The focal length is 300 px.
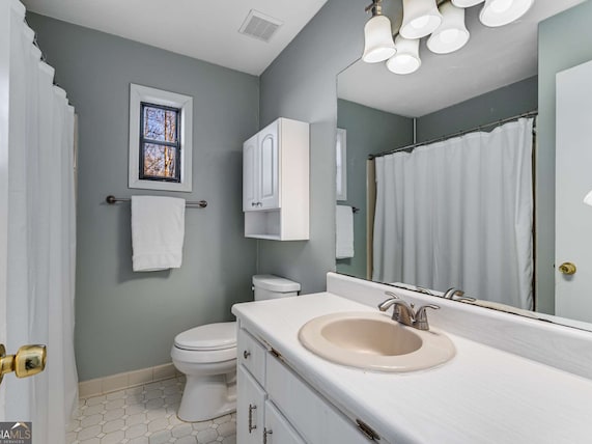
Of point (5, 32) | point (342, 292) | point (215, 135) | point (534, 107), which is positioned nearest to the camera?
point (5, 32)

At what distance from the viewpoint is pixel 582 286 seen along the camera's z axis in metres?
0.77

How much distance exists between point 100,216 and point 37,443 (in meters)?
1.32

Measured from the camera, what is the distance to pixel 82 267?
1973mm

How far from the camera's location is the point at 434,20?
113cm

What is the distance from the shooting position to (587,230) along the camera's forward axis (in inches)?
29.7

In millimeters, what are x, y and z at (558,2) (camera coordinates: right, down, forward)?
(723, -605, 822)

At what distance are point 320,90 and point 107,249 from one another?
1.76m

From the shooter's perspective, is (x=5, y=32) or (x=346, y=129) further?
(x=346, y=129)

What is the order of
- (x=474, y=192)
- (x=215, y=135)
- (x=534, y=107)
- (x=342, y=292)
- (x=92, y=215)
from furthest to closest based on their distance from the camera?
(x=215, y=135)
(x=92, y=215)
(x=342, y=292)
(x=474, y=192)
(x=534, y=107)

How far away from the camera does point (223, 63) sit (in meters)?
2.40

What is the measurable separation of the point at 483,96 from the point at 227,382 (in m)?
2.05

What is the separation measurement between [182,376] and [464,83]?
2.49 m

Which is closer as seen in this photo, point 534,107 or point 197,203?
point 534,107

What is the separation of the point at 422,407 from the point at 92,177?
7.36ft

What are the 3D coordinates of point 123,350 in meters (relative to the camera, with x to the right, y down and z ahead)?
(-1.20, 0.89, 2.09)

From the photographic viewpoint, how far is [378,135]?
1392 millimetres

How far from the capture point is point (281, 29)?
2.00 meters

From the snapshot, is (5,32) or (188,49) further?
(188,49)

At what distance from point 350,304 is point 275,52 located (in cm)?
192

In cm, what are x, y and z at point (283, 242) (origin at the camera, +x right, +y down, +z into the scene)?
(-9, 15, 222)

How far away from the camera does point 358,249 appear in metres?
1.51

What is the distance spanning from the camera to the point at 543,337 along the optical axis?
0.79 metres
